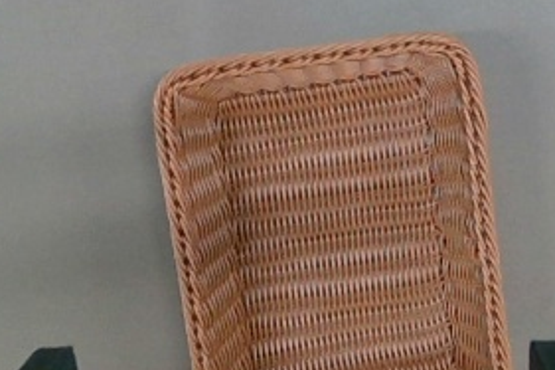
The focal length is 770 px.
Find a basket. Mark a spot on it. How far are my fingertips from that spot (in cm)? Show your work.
Where the fingertips would meet: pixel (306, 357), depth ≈ 16.4 cm
Basket: pixel (326, 188), depth ≈ 62.2 cm
Ahead = object depth − fingertip depth = 62.2 − 16.4 = 45.8 cm
Right of the fingertips ≈ -1.3 cm
Down from the fingertips ≈ 3.0 cm
Distance = √(ahead² + right² + down²) = √(45.8² + (-1.3)² + 3.0²) = 45.9 cm
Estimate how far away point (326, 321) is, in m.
0.632
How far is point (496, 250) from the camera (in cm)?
57.4
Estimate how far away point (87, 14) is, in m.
0.613
